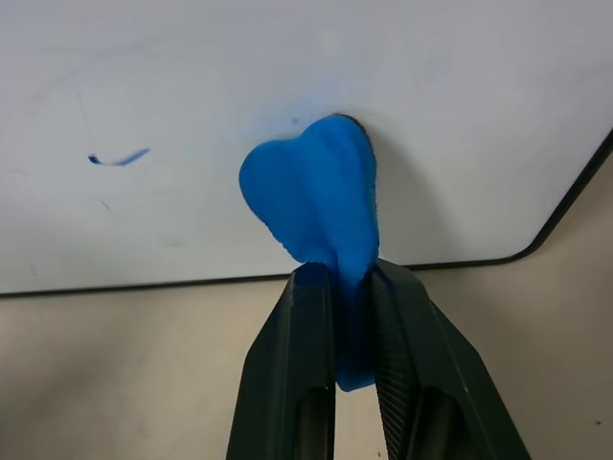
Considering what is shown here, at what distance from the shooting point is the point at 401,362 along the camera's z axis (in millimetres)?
65

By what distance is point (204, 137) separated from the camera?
0.106 meters

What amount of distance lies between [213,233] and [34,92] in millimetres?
69

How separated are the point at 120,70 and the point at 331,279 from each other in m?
0.070

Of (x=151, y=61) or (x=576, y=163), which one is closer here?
(x=151, y=61)

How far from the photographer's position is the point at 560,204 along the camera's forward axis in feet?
0.437

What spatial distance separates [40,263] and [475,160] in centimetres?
17.0

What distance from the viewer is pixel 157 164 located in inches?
4.45

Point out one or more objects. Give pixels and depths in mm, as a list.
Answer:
- small bright blue oblong eraser [321, 205]: 93 mm
- thin blue pen drawings [137, 156]: 110 mm

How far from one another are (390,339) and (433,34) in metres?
0.068

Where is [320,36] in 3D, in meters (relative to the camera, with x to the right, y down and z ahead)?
(0.004, -0.043, 0.085)

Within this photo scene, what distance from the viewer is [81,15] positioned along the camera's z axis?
0.258 feet

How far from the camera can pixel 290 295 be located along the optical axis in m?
0.075

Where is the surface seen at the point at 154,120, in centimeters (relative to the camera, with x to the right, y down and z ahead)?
(-3.9, -2.9, 10.1)

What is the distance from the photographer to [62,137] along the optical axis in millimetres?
104

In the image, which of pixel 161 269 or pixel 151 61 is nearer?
pixel 151 61

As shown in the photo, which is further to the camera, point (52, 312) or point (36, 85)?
point (52, 312)

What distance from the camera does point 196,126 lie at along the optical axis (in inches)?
4.07
